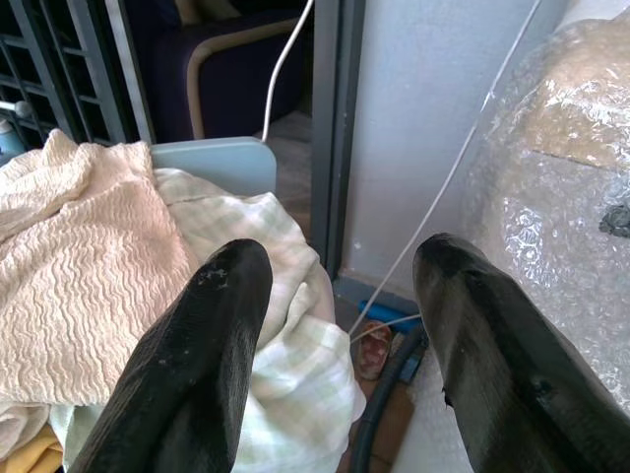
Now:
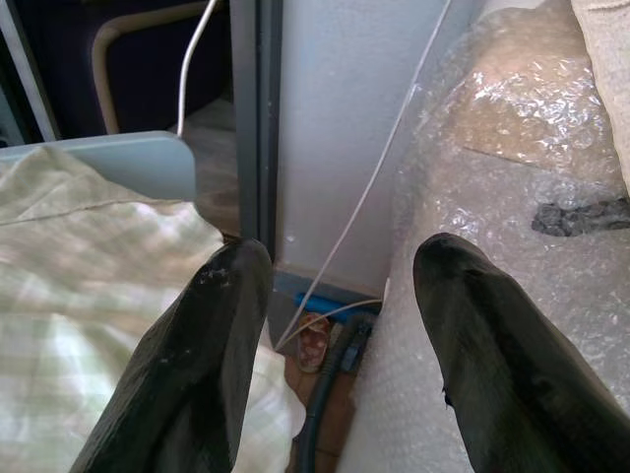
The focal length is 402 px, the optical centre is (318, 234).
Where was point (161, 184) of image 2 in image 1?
[245, 184]
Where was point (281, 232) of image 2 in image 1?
[348, 239]
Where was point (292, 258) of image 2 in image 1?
[358, 265]
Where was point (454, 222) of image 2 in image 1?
[520, 222]
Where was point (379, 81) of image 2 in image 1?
[454, 93]
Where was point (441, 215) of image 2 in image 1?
[508, 215]
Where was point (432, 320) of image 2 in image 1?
on the gripper
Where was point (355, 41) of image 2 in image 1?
[432, 55]
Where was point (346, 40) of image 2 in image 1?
[423, 54]
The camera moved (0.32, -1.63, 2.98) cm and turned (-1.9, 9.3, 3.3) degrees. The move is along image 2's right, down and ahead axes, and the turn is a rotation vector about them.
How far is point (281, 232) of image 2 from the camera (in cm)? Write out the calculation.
Same point in image 1: (348, 239)
Lens distortion: small
With the camera's turn undone = (348, 239) rotated by (1.9, -9.3, -3.3) degrees = (282, 226)
Disparity in y = 226 - 232 = -6 px, too small to triangulate
Estimated depth ~ 100.9 cm
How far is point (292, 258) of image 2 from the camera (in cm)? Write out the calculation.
Same point in image 1: (358, 265)
Lens distortion: small
With the camera's turn undone = (358, 265) rotated by (1.9, -9.3, -3.3) degrees = (294, 251)
Disparity in y = 251 - 258 = -7 px, too small to triangulate
Estimated depth ~ 104.5 cm
